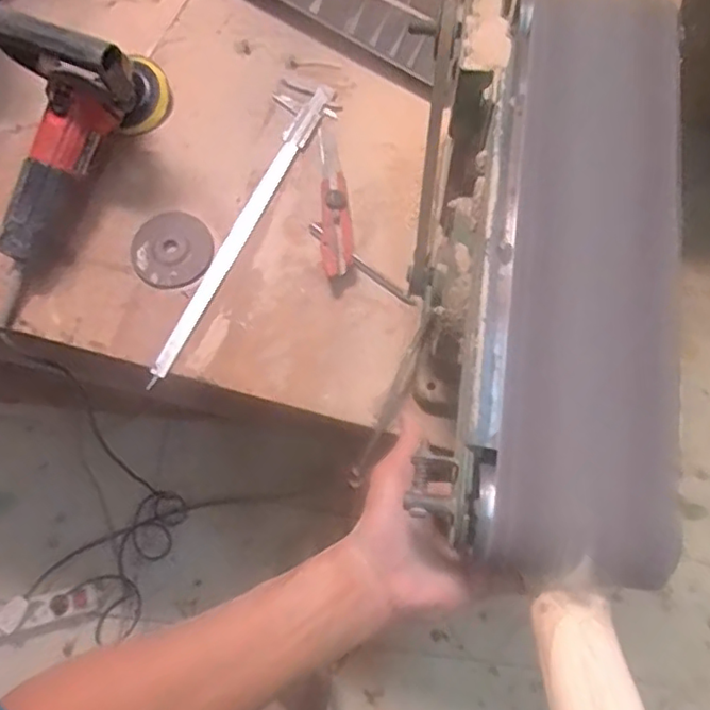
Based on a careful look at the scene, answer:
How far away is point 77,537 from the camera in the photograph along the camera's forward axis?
132.4cm

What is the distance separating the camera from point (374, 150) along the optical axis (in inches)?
28.81

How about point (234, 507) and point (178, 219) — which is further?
point (234, 507)

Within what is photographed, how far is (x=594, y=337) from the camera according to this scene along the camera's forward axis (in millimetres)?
389

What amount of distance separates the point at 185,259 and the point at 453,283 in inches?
13.10

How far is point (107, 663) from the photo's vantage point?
0.360 meters

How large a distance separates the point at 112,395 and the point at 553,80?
1083 mm

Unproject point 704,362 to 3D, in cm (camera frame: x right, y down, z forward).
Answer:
(73.1, 1.7, 135.3)

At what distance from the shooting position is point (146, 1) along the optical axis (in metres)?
0.801

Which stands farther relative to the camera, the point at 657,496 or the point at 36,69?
the point at 36,69

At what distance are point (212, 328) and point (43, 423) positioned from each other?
2.677 ft

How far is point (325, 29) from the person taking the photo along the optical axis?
0.759m

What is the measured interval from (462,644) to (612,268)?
1.051 meters

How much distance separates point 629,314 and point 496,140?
14.5cm

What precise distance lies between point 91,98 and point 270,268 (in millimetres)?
242

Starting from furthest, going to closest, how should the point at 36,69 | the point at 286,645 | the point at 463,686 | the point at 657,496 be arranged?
the point at 463,686
the point at 36,69
the point at 286,645
the point at 657,496

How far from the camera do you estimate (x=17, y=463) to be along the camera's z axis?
4.343 ft

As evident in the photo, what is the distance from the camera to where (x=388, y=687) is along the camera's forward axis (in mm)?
1237

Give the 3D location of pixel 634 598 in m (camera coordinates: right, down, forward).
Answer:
(0.535, 0.468, 1.239)

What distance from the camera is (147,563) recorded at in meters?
1.267

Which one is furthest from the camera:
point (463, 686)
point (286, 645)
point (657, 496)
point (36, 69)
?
point (463, 686)

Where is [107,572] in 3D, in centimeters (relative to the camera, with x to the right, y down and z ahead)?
(-48.0, 42.2, 125.6)
